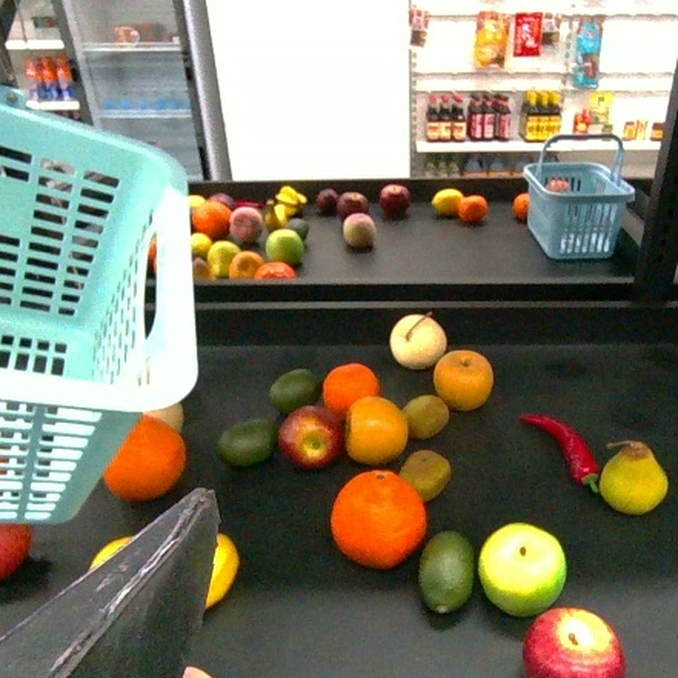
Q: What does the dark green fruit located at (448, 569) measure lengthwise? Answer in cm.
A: Roughly 7.9 cm
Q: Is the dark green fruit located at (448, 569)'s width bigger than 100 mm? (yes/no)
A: No
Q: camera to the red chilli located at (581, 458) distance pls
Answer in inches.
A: Roughly 29.6 in
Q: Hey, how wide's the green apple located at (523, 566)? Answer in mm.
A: Roughly 81 mm
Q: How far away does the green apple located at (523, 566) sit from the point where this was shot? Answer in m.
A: Roughly 0.562 m
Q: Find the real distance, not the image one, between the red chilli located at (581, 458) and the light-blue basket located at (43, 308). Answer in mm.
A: Roughly 606 mm
